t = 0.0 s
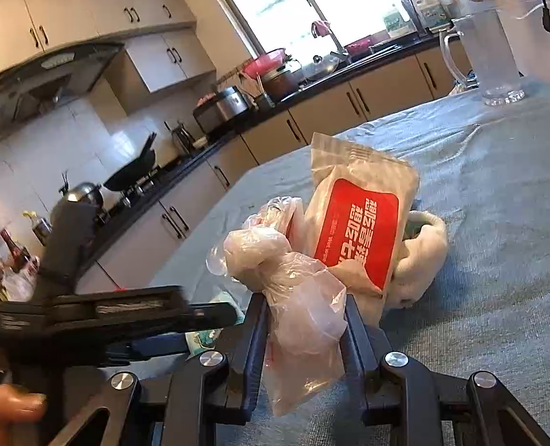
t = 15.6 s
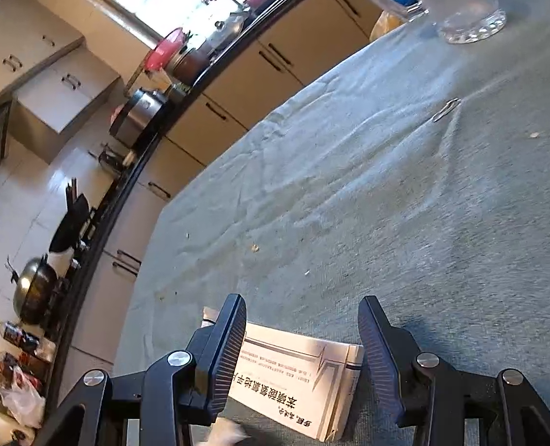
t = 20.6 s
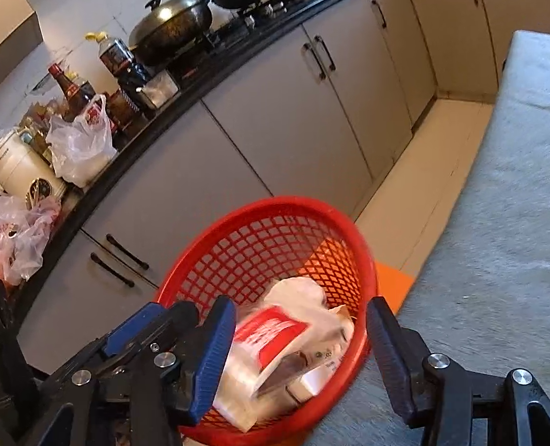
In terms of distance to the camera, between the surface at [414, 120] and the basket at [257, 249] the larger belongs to the surface at [414, 120].
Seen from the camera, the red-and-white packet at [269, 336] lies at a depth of 20.6 cm.
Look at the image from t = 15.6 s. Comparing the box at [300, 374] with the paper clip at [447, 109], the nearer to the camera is the box.
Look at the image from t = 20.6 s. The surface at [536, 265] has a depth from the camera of 11.7 cm.
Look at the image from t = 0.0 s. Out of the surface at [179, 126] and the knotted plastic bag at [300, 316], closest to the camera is the knotted plastic bag at [300, 316].
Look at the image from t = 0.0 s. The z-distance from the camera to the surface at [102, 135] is 154.7 cm.
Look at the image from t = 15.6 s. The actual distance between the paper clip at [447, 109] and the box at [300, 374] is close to 19.8 cm.
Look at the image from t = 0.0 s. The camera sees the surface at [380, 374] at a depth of 7.3 cm.
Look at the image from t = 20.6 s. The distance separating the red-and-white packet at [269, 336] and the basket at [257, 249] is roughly 11.6 cm.
